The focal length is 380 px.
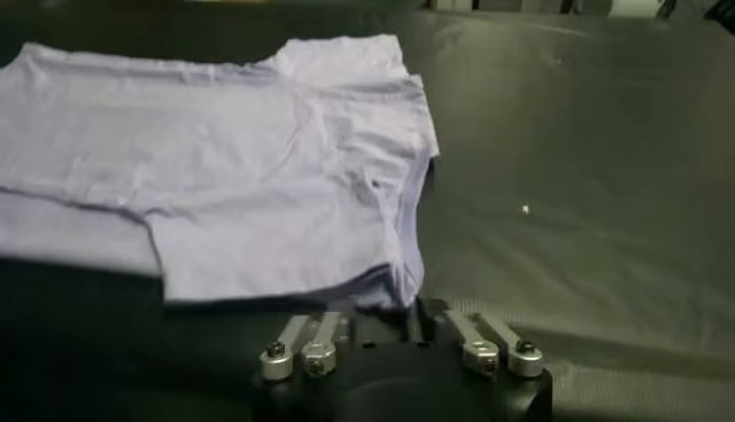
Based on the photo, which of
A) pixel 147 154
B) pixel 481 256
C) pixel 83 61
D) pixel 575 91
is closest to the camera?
pixel 481 256

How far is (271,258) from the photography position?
0.283 m

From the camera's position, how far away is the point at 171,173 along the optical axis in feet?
1.149

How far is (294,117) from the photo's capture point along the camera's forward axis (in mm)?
399

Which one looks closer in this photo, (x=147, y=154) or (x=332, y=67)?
(x=147, y=154)

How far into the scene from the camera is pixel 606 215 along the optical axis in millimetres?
311

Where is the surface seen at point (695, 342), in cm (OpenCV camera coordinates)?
(21.0, 8.1, 24.2)

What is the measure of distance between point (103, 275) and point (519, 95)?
0.437 m

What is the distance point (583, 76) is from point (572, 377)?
374 millimetres

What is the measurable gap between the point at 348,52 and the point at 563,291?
392 mm

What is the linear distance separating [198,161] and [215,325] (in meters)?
0.173

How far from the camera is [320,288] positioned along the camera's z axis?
10.46 inches

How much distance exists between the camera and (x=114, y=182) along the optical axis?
341mm

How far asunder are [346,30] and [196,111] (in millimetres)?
257

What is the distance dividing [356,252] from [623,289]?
0.192 meters

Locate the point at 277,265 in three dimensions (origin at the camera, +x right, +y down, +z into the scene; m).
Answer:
(-0.068, 0.035, 0.278)

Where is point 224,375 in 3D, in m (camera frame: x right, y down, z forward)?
(-0.091, 0.099, 0.236)

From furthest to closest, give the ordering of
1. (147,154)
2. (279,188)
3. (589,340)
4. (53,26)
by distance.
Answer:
(53,26) > (147,154) > (279,188) > (589,340)

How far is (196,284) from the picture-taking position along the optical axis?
26.9 cm

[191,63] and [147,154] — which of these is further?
[191,63]

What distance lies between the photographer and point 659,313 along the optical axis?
25.5cm

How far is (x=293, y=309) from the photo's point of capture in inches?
10.35

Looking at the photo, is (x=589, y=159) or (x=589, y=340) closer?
(x=589, y=340)
